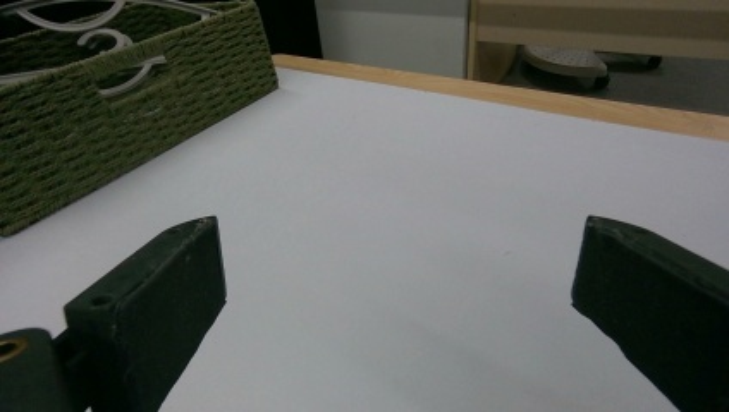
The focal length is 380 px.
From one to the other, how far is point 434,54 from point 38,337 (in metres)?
1.65

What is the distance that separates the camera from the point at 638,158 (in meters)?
0.34

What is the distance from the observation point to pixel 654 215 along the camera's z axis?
0.28m

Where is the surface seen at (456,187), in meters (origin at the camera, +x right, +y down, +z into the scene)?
(0.083, -0.016, 0.337)

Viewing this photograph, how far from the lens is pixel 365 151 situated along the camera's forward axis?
399mm

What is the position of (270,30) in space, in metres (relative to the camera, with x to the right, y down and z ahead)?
(-0.365, -0.689, 1.458)

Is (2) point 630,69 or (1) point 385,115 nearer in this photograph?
(1) point 385,115

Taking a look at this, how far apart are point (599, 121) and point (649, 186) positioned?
5.31 inches

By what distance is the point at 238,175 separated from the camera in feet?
1.30

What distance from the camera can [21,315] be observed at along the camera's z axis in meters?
0.29

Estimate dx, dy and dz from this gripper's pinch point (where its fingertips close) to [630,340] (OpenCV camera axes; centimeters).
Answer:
(4.8, 2.3, -3.3)

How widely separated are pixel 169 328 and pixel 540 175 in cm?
33.2

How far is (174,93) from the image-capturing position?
0.45 metres

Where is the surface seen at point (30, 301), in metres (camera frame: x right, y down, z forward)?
(-0.266, 0.076, 0.296)

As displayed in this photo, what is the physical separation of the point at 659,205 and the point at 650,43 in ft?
3.90

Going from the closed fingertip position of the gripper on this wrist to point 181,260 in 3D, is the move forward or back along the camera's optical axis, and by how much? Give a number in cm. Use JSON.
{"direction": "back", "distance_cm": 3.8}

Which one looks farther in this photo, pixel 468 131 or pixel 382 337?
pixel 468 131

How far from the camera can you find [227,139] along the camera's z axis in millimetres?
460

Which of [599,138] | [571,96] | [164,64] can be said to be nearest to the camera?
[599,138]

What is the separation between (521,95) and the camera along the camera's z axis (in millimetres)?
484

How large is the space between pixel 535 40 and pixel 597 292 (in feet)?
4.86

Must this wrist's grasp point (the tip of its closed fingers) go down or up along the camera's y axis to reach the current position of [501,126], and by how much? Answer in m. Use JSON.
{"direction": "up", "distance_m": 0.093}

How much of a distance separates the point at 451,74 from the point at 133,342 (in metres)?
1.64

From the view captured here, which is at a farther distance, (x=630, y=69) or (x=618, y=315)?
(x=630, y=69)

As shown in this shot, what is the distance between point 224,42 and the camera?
0.47 m

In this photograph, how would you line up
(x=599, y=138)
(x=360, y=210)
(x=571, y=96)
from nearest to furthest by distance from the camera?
(x=360, y=210) < (x=599, y=138) < (x=571, y=96)

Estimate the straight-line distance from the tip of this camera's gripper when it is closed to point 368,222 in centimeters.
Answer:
20.5
